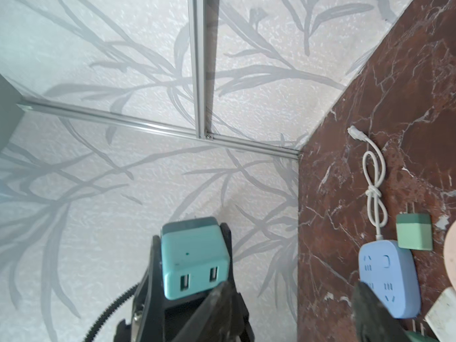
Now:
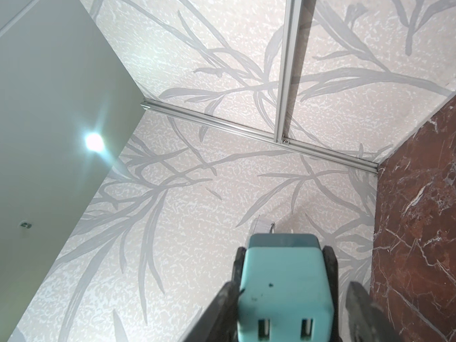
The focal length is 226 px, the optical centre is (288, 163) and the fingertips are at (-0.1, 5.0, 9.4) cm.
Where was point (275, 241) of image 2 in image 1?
[184, 226]
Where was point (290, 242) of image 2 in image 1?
[196, 224]
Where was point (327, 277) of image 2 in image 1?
[224, 241]
